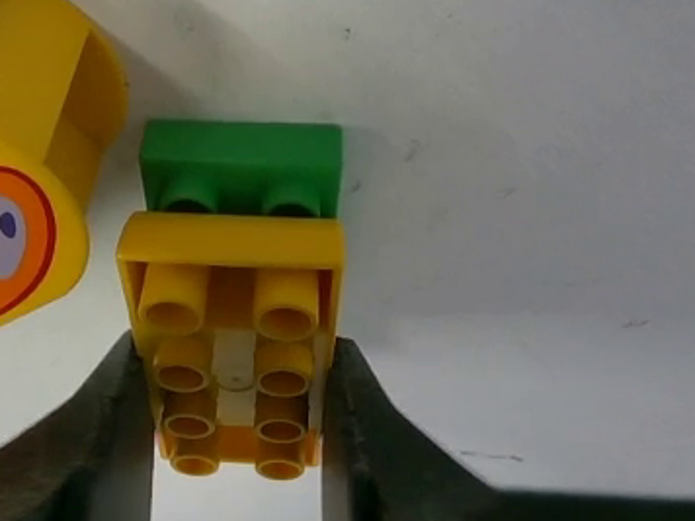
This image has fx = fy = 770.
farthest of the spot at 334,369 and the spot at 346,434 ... The spot at 334,369
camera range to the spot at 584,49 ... 113 millimeters
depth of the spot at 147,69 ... 112 millimeters
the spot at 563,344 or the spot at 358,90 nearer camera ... The spot at 358,90
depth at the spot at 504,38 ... 111 millimeters
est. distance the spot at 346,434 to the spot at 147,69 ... 61 millimeters
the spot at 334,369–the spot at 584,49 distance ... 59 millimeters
